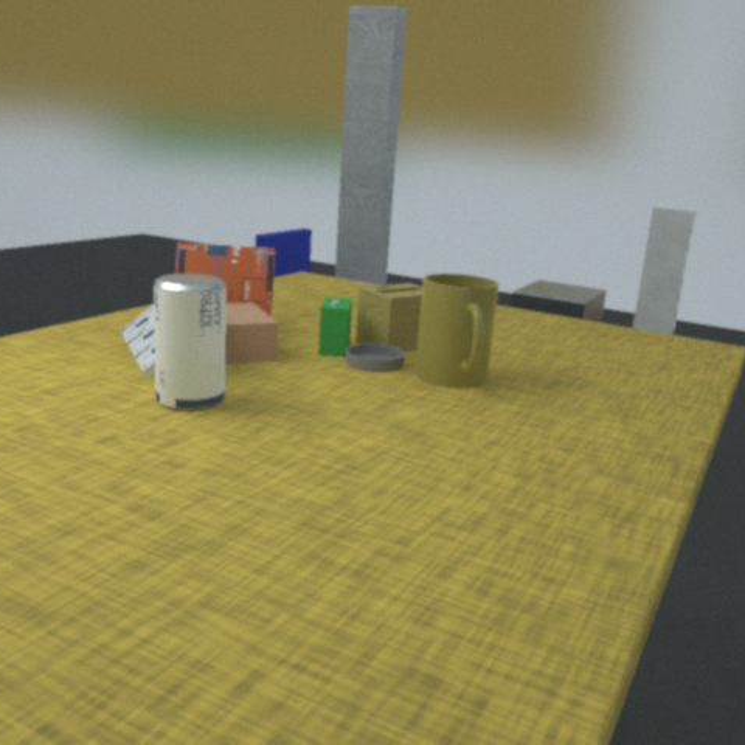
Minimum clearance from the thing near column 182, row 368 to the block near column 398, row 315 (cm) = 25.9
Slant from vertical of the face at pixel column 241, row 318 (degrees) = 88
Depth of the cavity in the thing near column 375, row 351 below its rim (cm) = 1.2
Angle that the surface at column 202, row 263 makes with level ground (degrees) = 67
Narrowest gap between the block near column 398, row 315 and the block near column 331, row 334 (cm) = 1.3
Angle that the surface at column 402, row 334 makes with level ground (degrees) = 90
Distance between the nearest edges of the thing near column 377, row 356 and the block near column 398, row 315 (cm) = 1.0
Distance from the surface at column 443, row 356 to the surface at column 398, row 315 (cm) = 13.2
